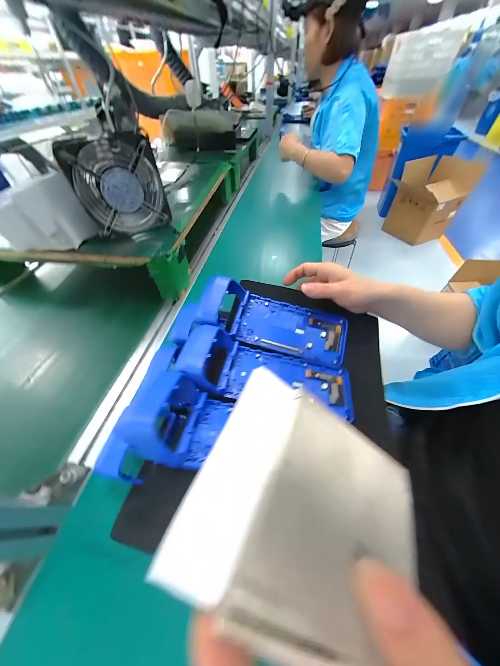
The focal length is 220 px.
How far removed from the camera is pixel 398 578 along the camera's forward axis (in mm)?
87

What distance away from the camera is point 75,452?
291mm

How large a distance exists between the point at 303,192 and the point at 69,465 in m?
1.138

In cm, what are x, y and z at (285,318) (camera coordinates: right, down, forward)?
(5.6, -2.3, 34.3)

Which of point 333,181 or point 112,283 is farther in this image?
point 333,181

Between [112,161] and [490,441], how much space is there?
0.693 meters

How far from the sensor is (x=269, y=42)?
1083 millimetres

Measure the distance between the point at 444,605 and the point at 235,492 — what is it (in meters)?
0.260

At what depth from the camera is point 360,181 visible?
93.9 centimetres

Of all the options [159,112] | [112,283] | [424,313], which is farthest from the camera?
[159,112]

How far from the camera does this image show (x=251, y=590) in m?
0.076

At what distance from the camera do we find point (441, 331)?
1.167ft

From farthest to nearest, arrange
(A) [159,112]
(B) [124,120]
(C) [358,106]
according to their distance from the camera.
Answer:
1. (A) [159,112]
2. (B) [124,120]
3. (C) [358,106]

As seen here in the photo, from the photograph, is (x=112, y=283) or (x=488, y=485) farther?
(x=112, y=283)

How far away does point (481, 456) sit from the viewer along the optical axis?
0.270 metres

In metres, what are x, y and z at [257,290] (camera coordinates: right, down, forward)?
(0.014, -0.075, 0.382)

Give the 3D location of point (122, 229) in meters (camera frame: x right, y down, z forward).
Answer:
(-0.258, -0.209, 0.439)

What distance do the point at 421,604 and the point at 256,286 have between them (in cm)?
35.2

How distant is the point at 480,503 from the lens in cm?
24.8

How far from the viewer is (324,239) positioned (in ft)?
3.778

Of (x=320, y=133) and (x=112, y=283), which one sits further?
(x=320, y=133)

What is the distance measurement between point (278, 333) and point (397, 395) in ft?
0.843

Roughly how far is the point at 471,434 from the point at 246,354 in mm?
316
